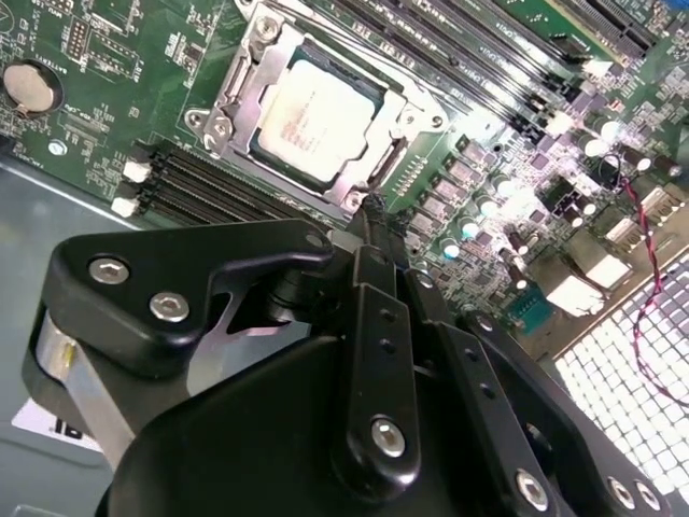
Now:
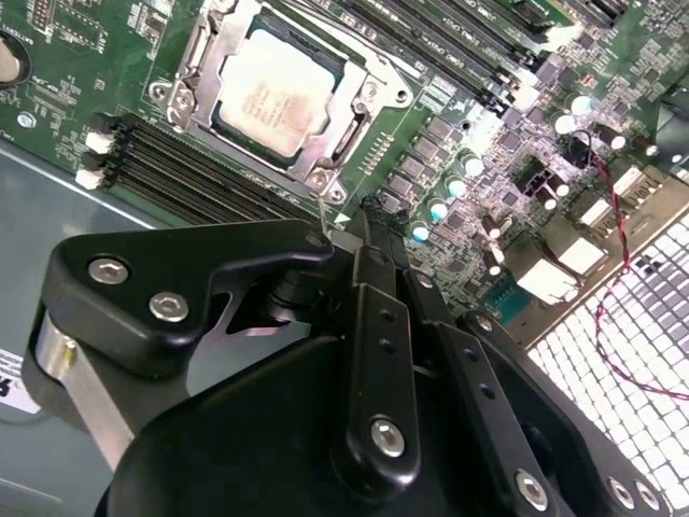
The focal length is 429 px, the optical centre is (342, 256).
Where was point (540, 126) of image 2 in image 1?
[569, 148]
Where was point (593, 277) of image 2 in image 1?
[619, 291]
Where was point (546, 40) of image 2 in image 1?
[581, 70]
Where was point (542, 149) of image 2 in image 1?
[569, 169]
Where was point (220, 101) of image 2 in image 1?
[259, 129]
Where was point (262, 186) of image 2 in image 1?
[295, 208]
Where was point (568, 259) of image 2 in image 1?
[595, 273]
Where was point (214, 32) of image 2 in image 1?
[255, 62]
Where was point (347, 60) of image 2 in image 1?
[387, 89]
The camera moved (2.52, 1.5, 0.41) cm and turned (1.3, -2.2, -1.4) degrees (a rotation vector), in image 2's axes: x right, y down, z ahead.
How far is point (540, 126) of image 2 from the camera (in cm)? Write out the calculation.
Same point in image 1: (569, 148)
Lens distortion: small
Without the rotation = (569, 148) rotated by (-1.3, 2.2, 1.4) degrees = (592, 162)
Disparity in x = 592 - 540 = 52 px
Pixels from centre = 592 - 342 = 250 px
Depth = (focal length * move right - pixels from centre * move ahead) / disparity = (429 * 2.52 - 250 * 0.41) / 52 = (1081.08 - 102.5) / 52 = 978.58 / 52 = 18.8 cm
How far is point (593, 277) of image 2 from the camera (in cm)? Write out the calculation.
Same point in image 1: (619, 291)
Lens distortion: small
Without the rotation = (619, 291) rotated by (-1.3, 2.2, 1.4) degrees = (643, 309)
Disparity in x = 643 - 593 = 50 px
Pixels from centre = 643 - 342 = 301 px
Depth = (focal length * move right - pixels from centre * move ahead) / disparity = (429 * 2.52 - 301 * 0.41) / 50 = (1081.08 - 123.41) / 50 = 957.67 / 50 = 19.2 cm
